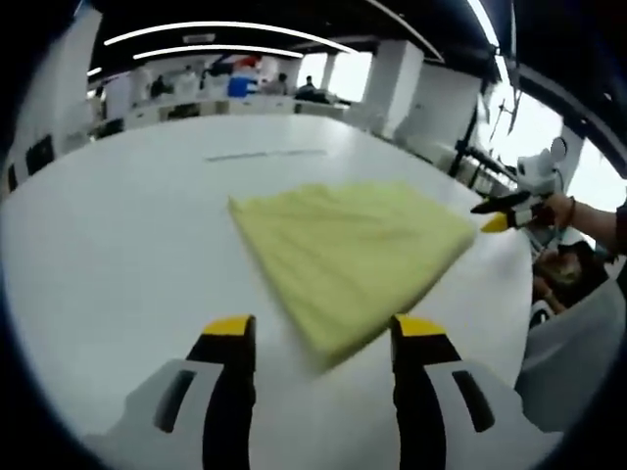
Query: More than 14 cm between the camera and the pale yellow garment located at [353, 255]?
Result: Yes.
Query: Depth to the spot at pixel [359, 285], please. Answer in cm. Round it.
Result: 18 cm.
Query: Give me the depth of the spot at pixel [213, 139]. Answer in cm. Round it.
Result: 45 cm.
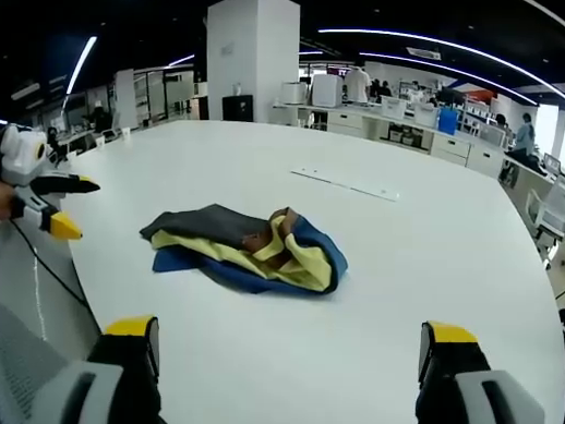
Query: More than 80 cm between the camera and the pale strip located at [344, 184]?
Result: No.
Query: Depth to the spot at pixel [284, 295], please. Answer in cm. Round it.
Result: 28 cm.
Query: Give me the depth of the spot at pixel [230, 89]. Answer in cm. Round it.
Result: 274 cm.
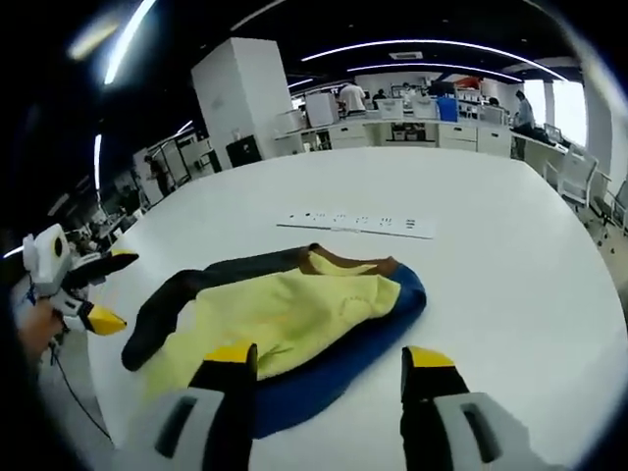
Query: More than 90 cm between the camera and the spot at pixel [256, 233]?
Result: No.
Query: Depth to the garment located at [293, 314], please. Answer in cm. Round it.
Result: 20 cm.
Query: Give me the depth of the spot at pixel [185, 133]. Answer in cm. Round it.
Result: 421 cm.
